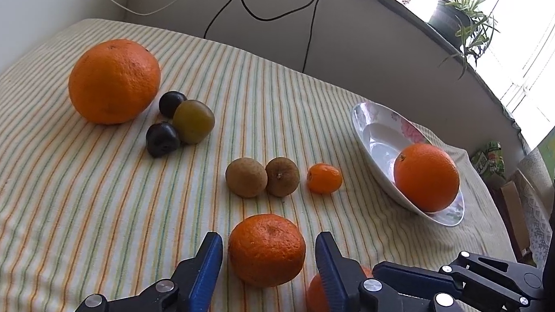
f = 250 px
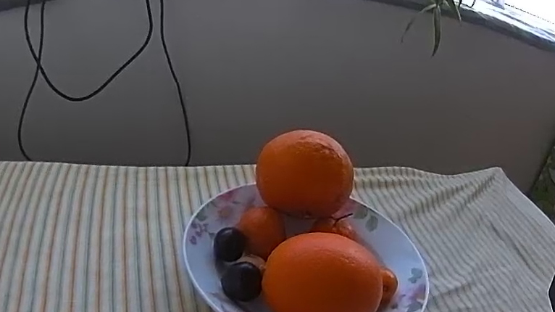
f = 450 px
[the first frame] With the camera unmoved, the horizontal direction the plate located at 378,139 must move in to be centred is left.
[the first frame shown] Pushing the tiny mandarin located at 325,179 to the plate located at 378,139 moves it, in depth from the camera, farther
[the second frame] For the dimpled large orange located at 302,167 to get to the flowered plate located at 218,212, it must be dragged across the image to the left.
